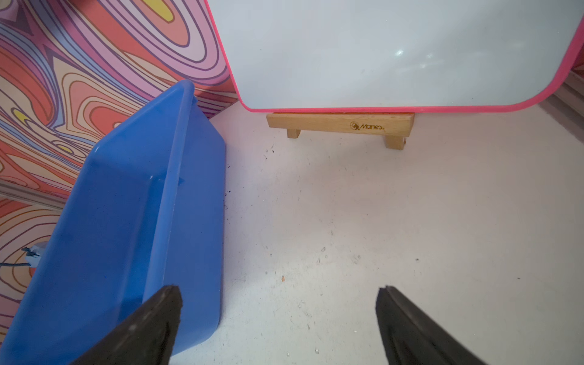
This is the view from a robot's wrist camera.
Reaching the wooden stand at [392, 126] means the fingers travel 11.7 cm to the right, 4.0 cm up and 16.0 cm forward.
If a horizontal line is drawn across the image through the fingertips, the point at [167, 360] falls below it.
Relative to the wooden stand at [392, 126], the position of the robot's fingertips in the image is lower.
